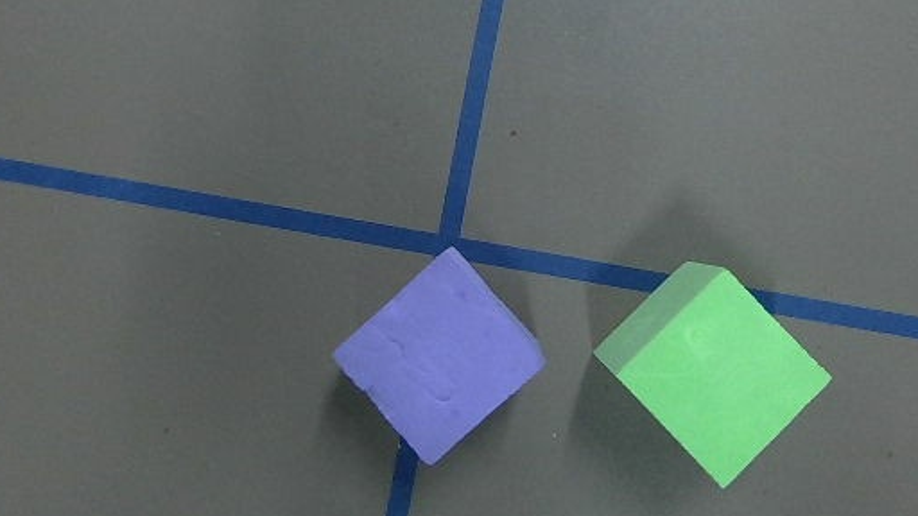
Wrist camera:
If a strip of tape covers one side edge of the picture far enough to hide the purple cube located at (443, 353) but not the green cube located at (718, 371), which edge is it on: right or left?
left
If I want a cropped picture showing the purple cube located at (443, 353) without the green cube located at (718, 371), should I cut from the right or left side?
right
